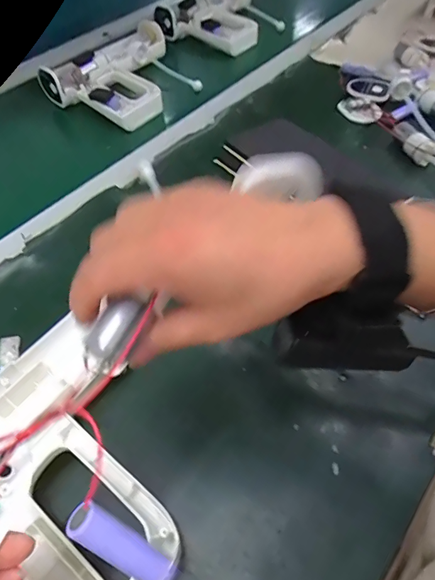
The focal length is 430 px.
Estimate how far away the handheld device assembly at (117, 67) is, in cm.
63.1
